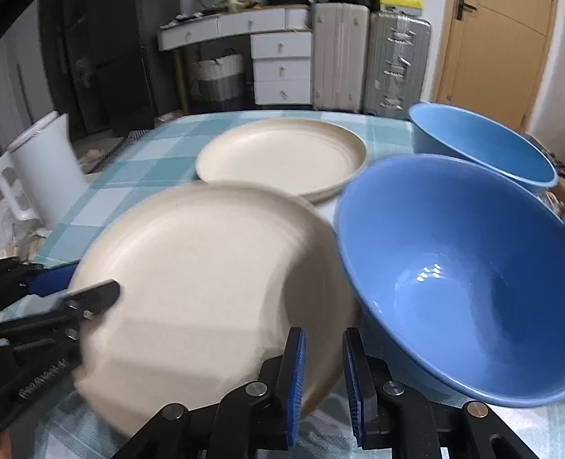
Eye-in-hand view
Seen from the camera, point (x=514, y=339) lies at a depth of 13.7 centimetres.
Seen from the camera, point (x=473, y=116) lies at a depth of 28.4 centimetres.
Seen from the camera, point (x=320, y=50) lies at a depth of 145.5 centimetres.
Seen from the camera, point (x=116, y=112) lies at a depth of 190.9 centimetres.
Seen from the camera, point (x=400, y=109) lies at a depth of 158.1 centimetres.
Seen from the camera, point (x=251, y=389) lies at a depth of 6.9 centimetres.
